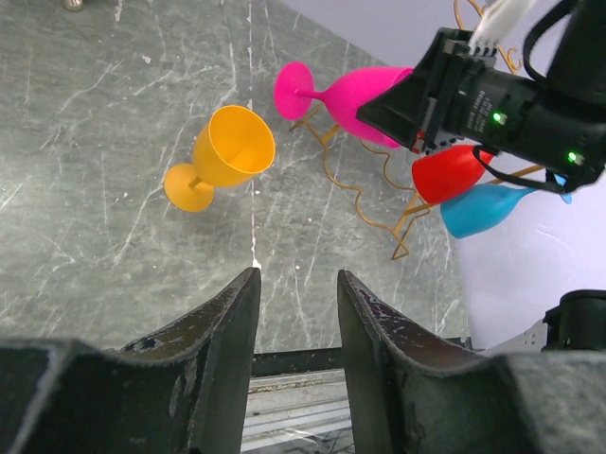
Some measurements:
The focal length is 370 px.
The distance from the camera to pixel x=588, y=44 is 219 millimetres.
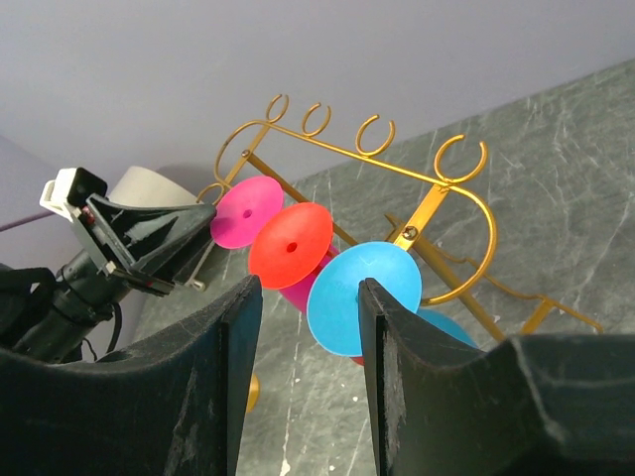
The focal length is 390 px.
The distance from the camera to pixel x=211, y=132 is 800 millimetres.
